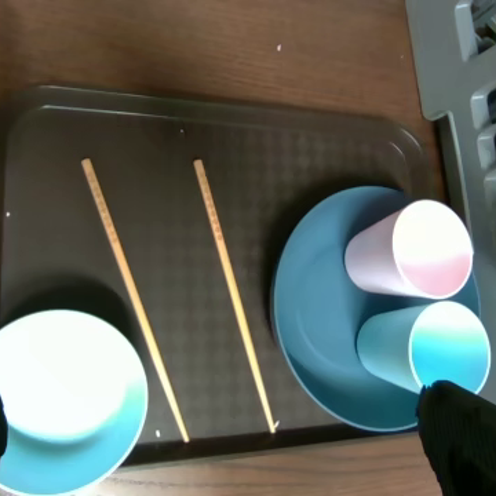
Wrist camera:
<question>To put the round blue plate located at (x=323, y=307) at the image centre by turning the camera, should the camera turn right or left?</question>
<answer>right</answer>
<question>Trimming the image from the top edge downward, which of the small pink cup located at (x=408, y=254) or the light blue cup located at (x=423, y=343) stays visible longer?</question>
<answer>the light blue cup</answer>
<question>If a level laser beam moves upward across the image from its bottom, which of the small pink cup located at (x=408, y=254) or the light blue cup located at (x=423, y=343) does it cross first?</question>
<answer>the light blue cup</answer>
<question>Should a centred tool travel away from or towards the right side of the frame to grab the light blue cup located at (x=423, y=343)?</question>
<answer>towards</answer>
